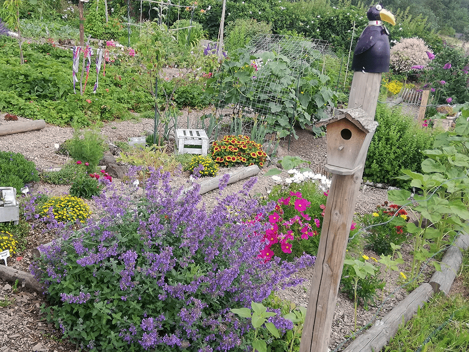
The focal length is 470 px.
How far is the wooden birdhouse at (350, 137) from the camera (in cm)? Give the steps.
Edge pixels: (347, 108), (347, 175)
True size: about 27.8 cm
Size in pixels = 175 - 108 = 67 px
Distance from the camera = focal length * true size / size in pixels = 470 * 27.8 / 67 = 195.0 cm
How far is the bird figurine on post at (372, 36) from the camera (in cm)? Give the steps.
Edge pixels: (378, 4), (369, 72)
True size: about 28.0 cm
Size in pixels = sqrt((378 - 369)^2 + (72 - 4)^2) = 69 px
Distance from the camera = focal length * true size / size in pixels = 470 * 28.0 / 69 = 190.7 cm
